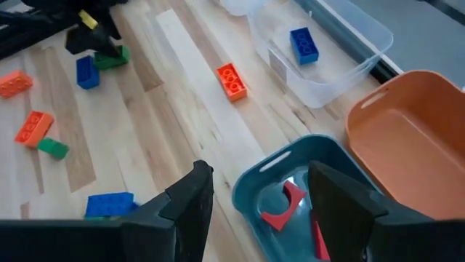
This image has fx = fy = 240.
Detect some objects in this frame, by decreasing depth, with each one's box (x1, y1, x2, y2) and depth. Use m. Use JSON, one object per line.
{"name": "orange toy brick", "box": [0, 70, 33, 98], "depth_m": 0.479}
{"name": "blue toy brick", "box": [76, 55, 100, 90], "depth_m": 0.459}
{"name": "orange toy brick", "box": [15, 111, 54, 148], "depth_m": 0.427}
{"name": "blue toy brick", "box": [290, 28, 319, 66], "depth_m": 0.410}
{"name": "clear plastic container", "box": [248, 0, 393, 108], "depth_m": 0.405}
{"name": "orange toy brick", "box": [217, 63, 247, 102], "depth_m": 0.398}
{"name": "blue toy brick", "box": [84, 192, 134, 218], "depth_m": 0.350}
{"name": "orange plastic bin", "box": [346, 71, 465, 220], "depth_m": 0.347}
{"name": "teal plastic bin", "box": [232, 135, 379, 262], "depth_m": 0.337}
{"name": "red plastic piece", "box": [261, 181, 306, 231], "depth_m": 0.311}

